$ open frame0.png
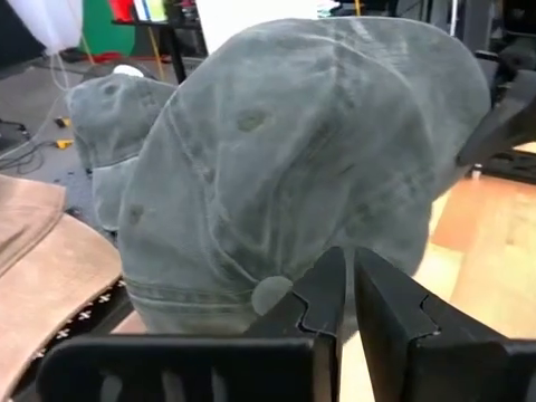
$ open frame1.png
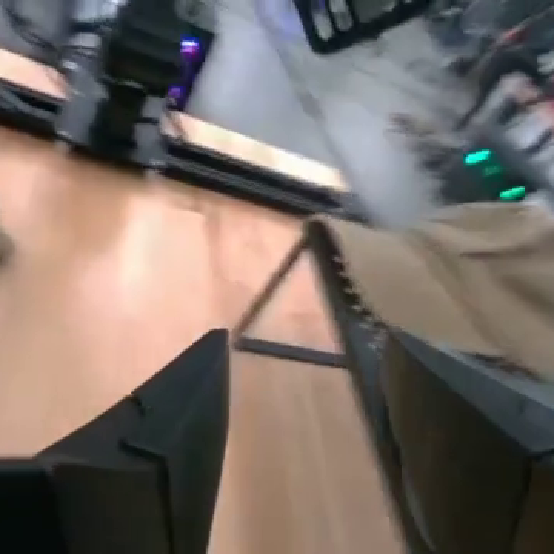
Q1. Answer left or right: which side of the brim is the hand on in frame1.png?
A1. left

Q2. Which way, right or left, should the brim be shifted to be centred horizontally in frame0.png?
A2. right

